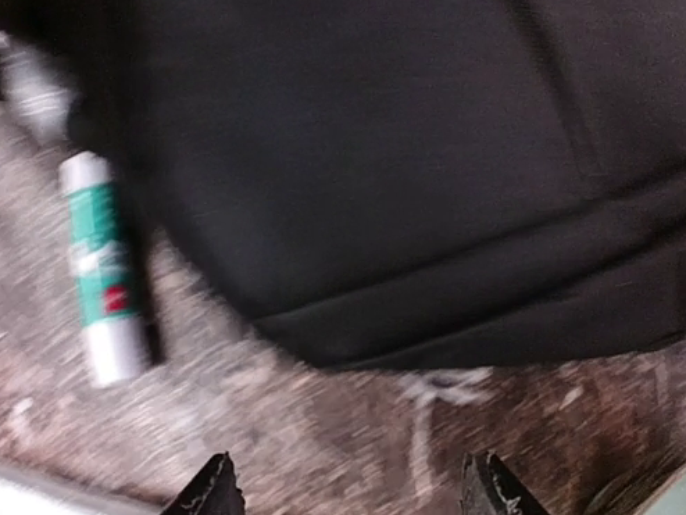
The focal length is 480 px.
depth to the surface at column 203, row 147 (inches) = 4.7
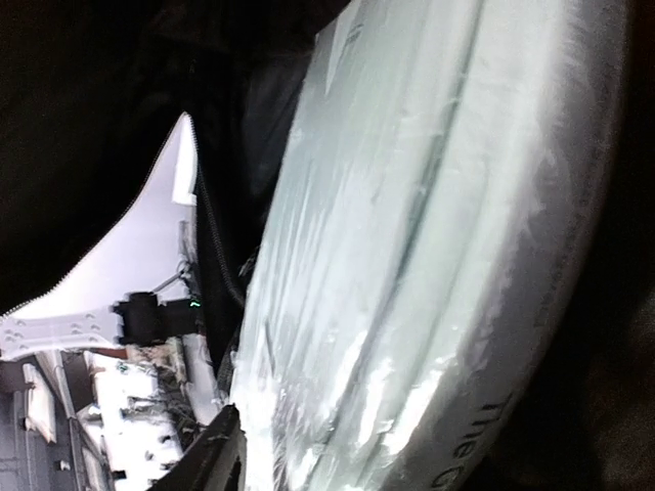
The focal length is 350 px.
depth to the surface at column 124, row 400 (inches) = 118.9
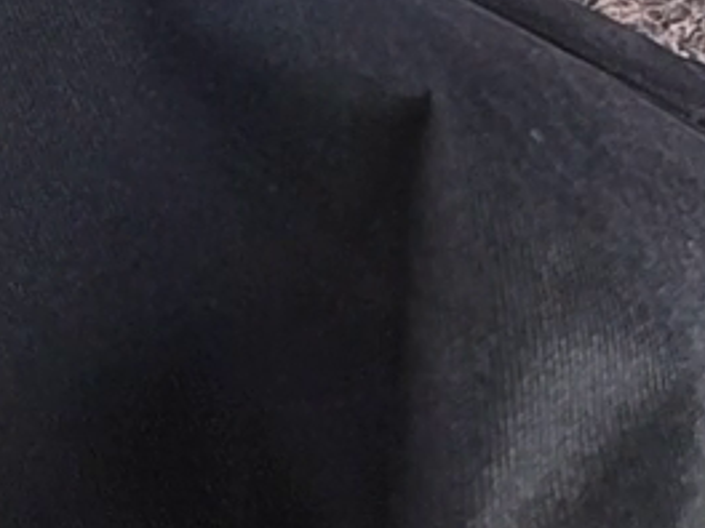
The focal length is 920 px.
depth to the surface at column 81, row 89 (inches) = 6.6
